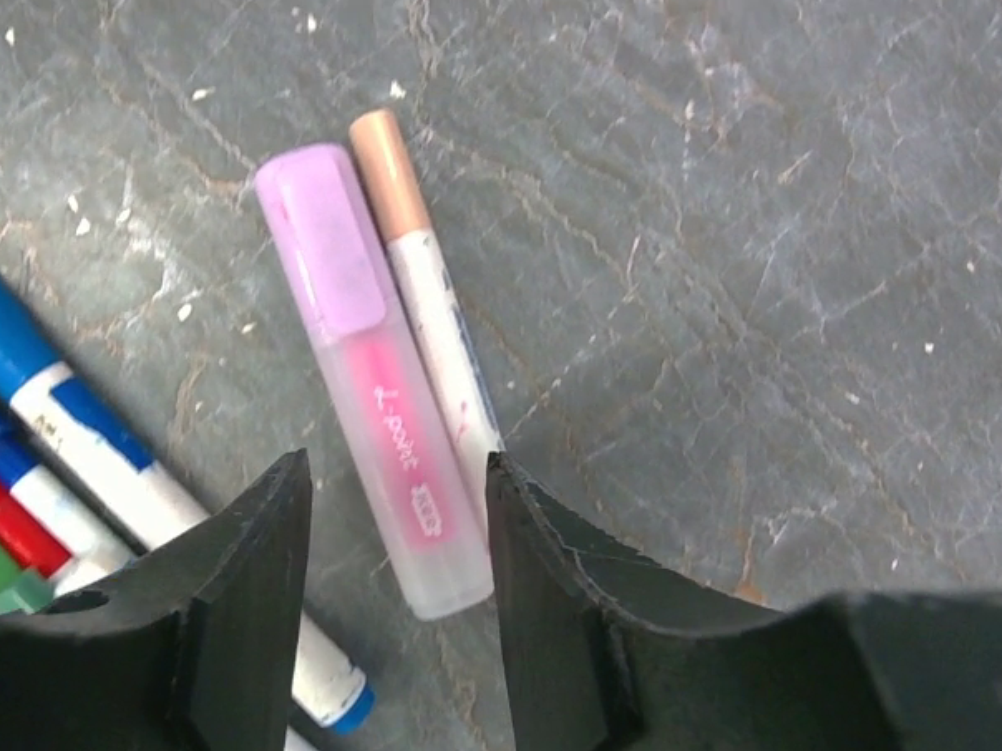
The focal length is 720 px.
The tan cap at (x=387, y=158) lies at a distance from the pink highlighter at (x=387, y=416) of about 6.2cm.
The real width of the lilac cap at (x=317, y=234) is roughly 2.3cm.
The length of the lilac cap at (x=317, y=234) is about 4.3cm.
